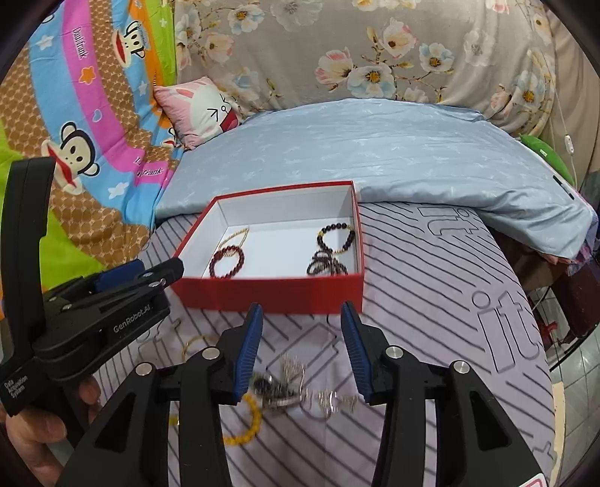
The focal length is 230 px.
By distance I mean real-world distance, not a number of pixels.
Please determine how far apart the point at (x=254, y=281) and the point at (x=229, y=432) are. 15.5cm.
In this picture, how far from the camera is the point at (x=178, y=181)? 55.6cm.
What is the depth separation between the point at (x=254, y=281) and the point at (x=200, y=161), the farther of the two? 42.5cm.
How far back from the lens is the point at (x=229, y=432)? 16.3cm.
